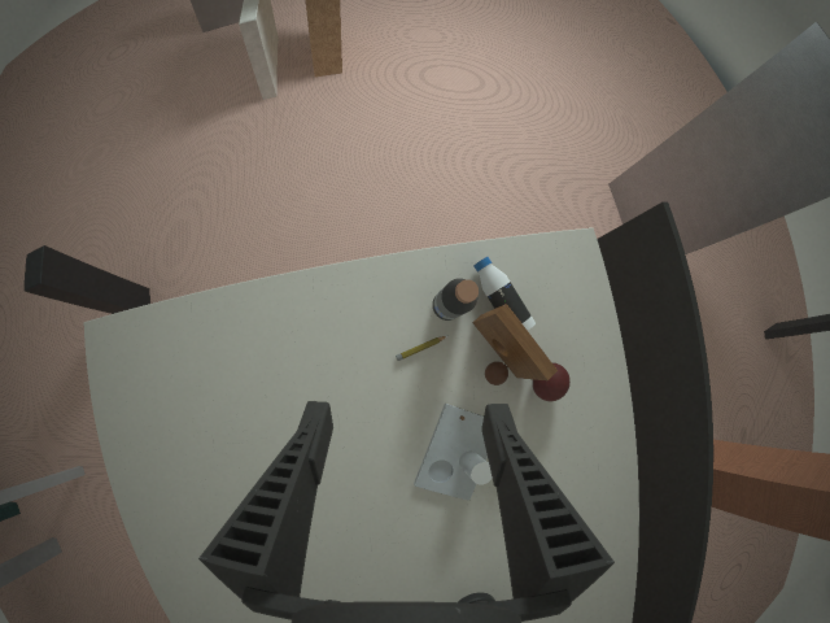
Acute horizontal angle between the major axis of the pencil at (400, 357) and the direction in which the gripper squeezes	25 degrees
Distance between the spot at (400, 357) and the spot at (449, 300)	13.1 cm
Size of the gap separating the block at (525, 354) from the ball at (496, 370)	0.8 cm
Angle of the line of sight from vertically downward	11 degrees
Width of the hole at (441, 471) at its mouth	4.1 cm
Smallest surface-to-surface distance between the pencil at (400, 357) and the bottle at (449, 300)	2.5 cm
